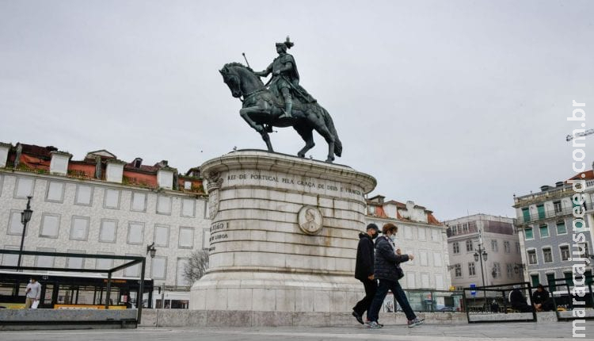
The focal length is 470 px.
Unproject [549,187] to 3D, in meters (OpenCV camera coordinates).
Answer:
(32.74, 2.21, 60.56)

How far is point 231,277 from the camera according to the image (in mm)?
13555

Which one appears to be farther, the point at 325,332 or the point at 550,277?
the point at 550,277

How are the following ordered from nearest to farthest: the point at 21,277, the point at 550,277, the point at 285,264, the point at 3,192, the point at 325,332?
1. the point at 325,332
2. the point at 285,264
3. the point at 21,277
4. the point at 3,192
5. the point at 550,277

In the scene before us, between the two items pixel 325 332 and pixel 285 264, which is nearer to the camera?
pixel 325 332

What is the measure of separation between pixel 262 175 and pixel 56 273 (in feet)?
57.6

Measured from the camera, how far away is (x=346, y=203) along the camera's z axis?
53.0 feet

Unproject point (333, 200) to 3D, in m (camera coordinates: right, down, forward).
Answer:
(1.25, 1.01, 15.88)

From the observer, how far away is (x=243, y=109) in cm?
1568

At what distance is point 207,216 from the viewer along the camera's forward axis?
47031mm

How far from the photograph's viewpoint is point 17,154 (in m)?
41.7

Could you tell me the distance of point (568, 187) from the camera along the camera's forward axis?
57.4 m

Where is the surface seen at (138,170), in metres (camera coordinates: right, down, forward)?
(-15.84, 0.04, 46.53)

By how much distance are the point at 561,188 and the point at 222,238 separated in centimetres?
5563

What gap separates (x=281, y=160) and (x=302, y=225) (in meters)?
2.16

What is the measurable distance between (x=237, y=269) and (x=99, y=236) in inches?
1292

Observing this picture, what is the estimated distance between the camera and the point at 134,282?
24047mm

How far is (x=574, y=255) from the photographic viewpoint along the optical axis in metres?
52.5

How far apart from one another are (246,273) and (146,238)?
108ft

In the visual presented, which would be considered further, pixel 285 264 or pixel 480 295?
pixel 480 295

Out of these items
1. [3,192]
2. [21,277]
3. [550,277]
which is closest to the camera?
[21,277]

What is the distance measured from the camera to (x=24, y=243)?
39.1 metres

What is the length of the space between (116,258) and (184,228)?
37.6 metres
